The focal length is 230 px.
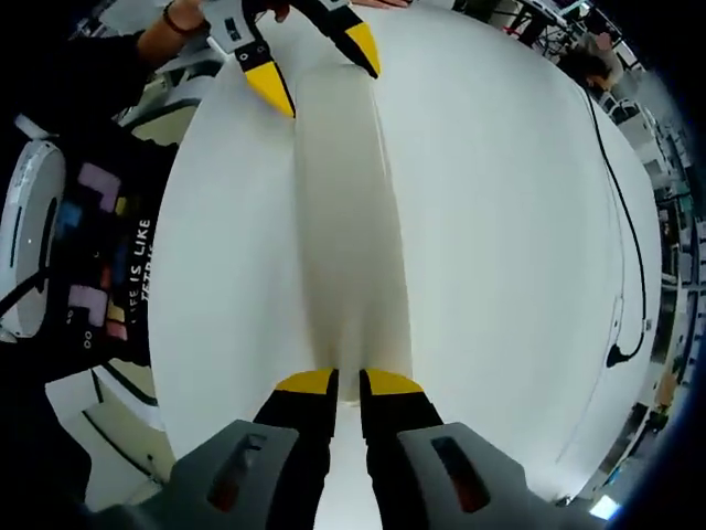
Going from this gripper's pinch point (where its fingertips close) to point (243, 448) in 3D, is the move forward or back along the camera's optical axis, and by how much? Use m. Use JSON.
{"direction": "back", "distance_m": 0.083}

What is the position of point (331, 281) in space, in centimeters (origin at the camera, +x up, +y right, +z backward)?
(-0.9, -1.0, -12.8)

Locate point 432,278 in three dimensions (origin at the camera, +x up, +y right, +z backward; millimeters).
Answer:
(-10, 58, -155)

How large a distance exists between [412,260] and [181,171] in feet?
0.681

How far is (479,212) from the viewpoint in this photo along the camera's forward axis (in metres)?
0.158

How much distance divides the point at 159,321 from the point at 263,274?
0.116 metres

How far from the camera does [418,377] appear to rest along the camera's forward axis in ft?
0.499

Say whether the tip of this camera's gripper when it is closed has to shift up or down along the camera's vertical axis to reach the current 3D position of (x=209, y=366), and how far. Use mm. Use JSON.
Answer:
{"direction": "down", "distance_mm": 26}

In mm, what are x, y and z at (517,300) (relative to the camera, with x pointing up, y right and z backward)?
(-31, 140, -156)

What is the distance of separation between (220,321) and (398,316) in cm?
12.7

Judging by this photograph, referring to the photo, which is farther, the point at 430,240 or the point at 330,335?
the point at 430,240

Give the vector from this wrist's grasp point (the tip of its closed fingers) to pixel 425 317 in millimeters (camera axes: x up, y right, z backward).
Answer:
(18, 41, -26)

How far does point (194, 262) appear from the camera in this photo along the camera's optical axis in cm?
15.2

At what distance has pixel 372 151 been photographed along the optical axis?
0.132 meters

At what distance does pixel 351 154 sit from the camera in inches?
5.17

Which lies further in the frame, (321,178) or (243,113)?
(243,113)

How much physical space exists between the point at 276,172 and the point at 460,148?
0.149 meters

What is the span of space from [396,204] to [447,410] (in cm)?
16.8

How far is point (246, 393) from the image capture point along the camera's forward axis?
14.9 centimetres

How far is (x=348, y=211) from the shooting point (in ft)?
0.426

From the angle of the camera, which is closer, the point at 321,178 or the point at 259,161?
the point at 321,178

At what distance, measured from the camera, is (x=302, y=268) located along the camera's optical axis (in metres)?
0.153

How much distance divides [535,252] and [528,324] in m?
0.064

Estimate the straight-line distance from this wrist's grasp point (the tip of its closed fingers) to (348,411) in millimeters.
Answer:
61

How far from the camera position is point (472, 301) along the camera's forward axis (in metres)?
0.155
